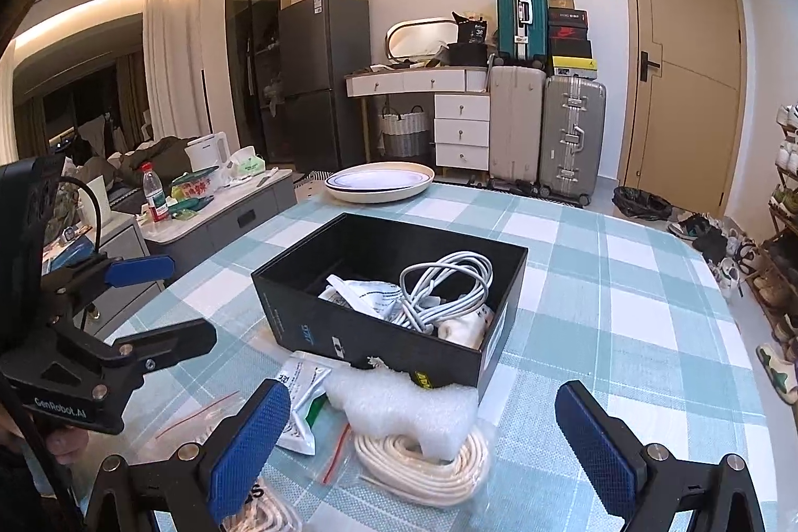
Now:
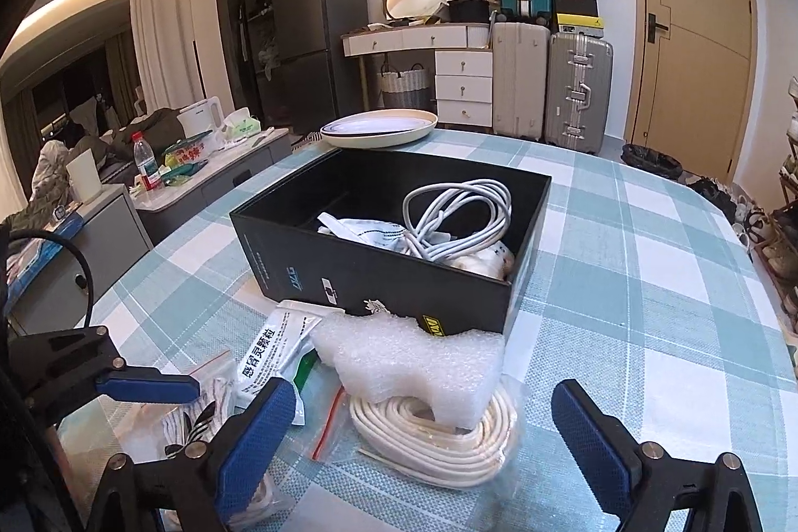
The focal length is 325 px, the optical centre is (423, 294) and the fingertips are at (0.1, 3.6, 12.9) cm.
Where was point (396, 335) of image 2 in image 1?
[393, 386]
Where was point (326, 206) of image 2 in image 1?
[333, 266]
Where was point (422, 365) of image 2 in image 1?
[413, 411]
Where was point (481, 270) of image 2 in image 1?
[463, 334]
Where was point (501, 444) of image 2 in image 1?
[474, 473]
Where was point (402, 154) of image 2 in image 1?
[399, 223]
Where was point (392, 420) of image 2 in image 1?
[389, 453]
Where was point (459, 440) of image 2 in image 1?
[441, 469]
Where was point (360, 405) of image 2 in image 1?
[363, 441]
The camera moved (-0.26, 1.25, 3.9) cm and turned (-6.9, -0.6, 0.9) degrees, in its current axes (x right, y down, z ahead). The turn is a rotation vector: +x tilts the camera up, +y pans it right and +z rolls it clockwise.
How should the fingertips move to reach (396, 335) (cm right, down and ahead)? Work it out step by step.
Match in image 1: (393, 386)
Lens distortion: too large to triangulate
Estimated depth ≈ 14.3 cm
Right of the camera = (x - centre x) * depth / focal length = (396 - 423) * 14.3 / 325 = -1.2 cm
Down from the camera = (y - centre y) * depth / focal length = (335 - 294) * 14.3 / 325 = 1.8 cm
Offset = (right, down, depth) - fingertips = (-1.2, 1.8, 14.3) - (0.1, 3.6, 12.9) = (-1.3, -1.8, 1.4) cm
Would closing now pinch that exact spot? no
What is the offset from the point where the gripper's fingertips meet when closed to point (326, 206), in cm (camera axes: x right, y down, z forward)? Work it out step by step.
Match in image 1: (333, 266)
Lens distortion: too large to triangulate
Estimated depth ≈ 25.6 cm
Right of the camera ≈ -8.1 cm
Down from the camera ≈ -7.4 cm
Offset = (right, down, depth) - fingertips = (-8.1, -7.4, 25.6) - (0.1, 3.6, 12.9) = (-8.2, -11.0, 12.7) cm
Would closing now pinch that exact spot? no
